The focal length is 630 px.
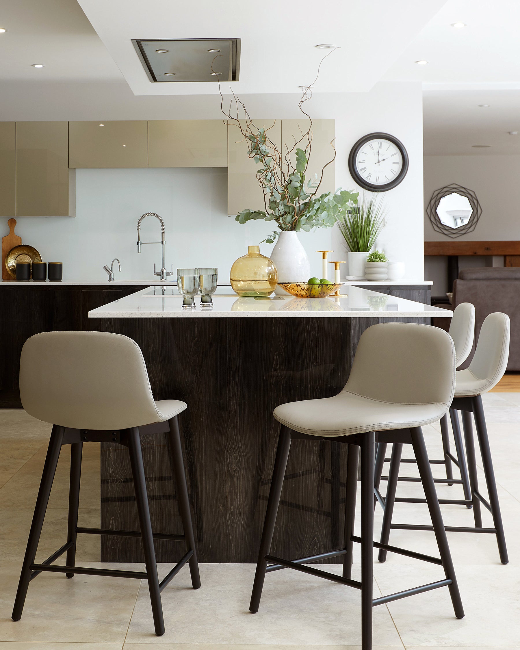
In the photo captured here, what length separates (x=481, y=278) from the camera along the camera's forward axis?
610cm

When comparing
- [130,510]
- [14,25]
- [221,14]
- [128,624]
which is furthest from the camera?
[14,25]

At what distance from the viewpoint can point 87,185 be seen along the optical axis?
18.6ft

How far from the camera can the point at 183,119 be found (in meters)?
5.56

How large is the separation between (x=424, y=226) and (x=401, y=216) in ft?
15.8

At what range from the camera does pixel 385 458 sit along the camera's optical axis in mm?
3551

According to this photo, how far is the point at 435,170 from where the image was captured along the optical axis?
10.0 meters

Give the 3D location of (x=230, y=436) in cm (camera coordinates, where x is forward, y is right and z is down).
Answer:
(227, -11, 40)

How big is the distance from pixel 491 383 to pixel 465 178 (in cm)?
850

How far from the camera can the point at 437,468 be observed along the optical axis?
137 inches

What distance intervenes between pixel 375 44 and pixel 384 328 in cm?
242

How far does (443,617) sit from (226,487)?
827mm

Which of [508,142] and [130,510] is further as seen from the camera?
[508,142]

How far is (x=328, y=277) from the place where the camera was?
16.4ft

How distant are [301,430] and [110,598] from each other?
89cm

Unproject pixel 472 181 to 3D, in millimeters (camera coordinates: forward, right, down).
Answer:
(10008, 3399, -2296)

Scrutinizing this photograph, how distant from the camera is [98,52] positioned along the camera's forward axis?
4.76 m

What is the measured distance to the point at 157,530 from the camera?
2.28 metres

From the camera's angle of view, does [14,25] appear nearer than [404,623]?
No

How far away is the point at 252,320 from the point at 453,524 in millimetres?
1318

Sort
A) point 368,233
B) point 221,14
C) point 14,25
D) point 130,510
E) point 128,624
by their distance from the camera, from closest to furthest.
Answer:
point 128,624 < point 130,510 < point 221,14 < point 14,25 < point 368,233

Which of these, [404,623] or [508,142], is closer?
[404,623]

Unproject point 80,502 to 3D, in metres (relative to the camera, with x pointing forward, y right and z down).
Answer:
(2.89, -0.83, 0.82)
